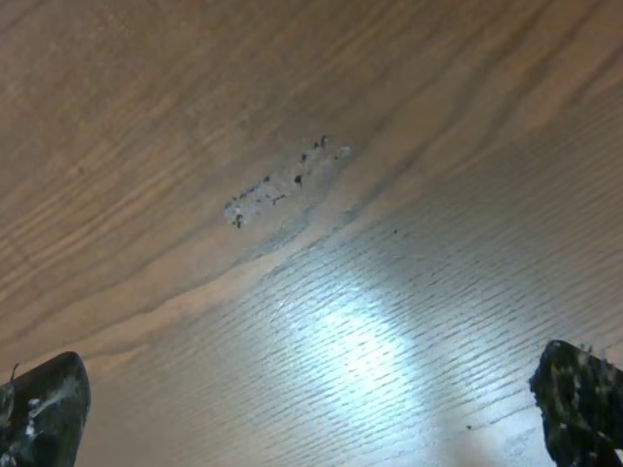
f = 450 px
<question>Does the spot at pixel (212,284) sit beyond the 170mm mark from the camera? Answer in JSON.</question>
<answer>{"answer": true}</answer>
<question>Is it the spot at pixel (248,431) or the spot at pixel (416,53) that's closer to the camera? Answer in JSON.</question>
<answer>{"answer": "spot at pixel (416,53)"}</answer>
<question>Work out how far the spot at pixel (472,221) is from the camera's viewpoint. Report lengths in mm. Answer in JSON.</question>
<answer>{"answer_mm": 255}</answer>
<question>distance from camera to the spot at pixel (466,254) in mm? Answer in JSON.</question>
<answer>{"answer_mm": 262}</answer>
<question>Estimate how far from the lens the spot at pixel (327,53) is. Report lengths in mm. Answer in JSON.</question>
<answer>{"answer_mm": 229}</answer>
